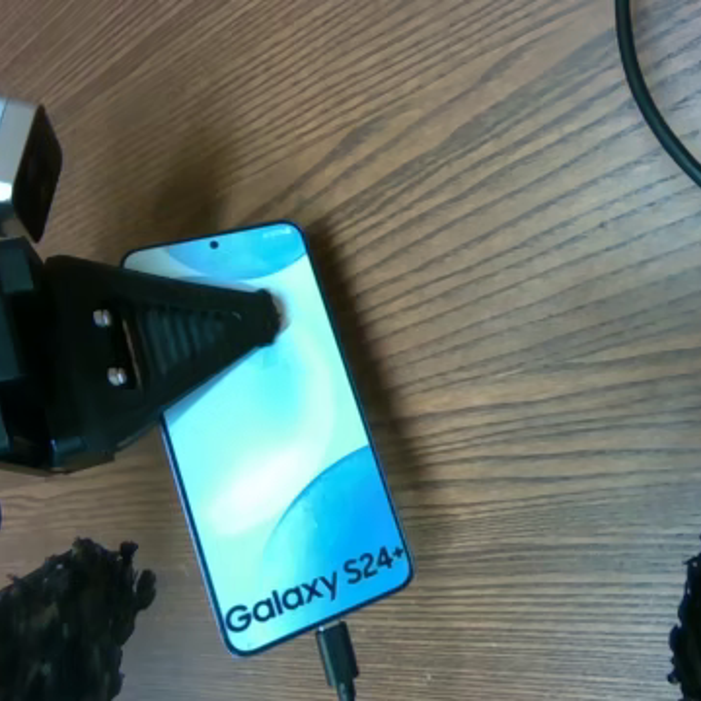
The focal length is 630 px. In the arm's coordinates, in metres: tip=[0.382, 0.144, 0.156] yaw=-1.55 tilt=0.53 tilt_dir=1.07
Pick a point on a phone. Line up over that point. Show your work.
Phone: at (291, 515)
Spot straight below the gripper: (612, 374)
Error right in the picture ≈ -0.103 m
Error up in the picture ≈ -0.053 m
Picture right, in the arm's axes = (cos(yaw), sin(yaw)) = (cos(-1.55), sin(-1.55)) = (0.021, -1.000)
Picture up, in the arm's axes = (-sin(yaw), cos(yaw)) = (1.000, 0.021)
Move = error right × picture right + error up × picture up = -0.103 × (0.021, -1.000) + (-0.053) × (1.000, 0.021) = (-0.055, 0.102) m
Goal = tip + move = (0.382, 0.144) + (-0.055, 0.102) = (0.327, 0.246) m
Length of the move = √((-0.055)² + 0.102²) = 0.116 m
Lined up to begin with (within 0.02 m)? 0.116 ≥ 0.02, so no
